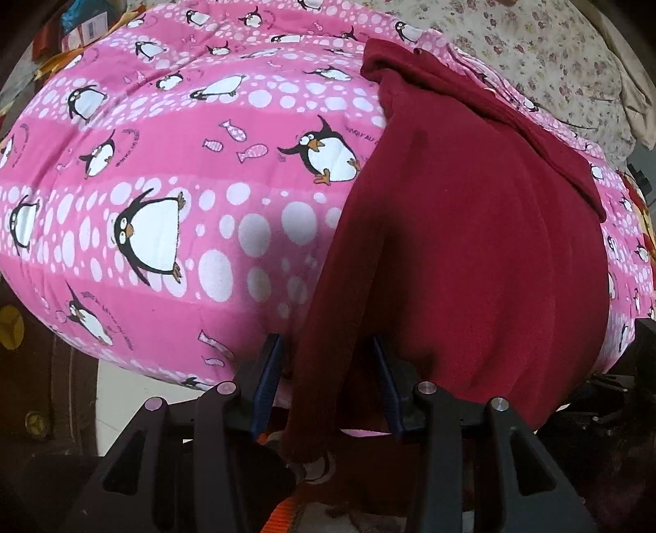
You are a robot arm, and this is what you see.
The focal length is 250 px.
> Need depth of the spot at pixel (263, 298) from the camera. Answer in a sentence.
The depth is 0.117m.
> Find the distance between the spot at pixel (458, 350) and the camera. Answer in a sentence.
The spot at pixel (458, 350) sits about 0.113m away.
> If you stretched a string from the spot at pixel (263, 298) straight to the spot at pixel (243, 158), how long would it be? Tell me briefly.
About 0.085m.
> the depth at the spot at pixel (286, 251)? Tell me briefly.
About 0.121m from the camera.
